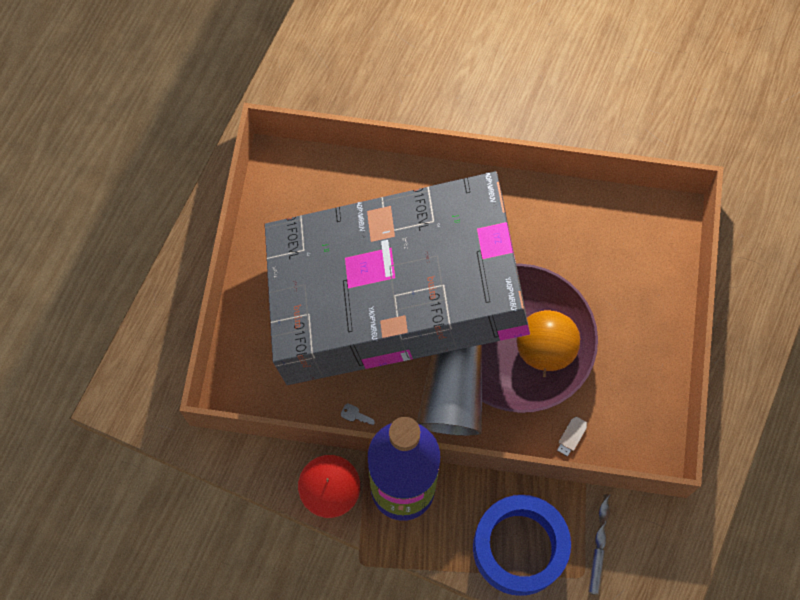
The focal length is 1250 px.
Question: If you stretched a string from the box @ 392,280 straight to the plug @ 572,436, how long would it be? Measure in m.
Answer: approx. 0.29 metres

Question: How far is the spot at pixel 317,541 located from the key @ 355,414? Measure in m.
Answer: approx. 0.75 metres

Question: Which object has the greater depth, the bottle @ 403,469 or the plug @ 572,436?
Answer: the plug

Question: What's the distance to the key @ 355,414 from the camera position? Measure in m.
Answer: approx. 1.51 metres

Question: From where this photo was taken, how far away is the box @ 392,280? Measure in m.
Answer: approx. 1.42 metres

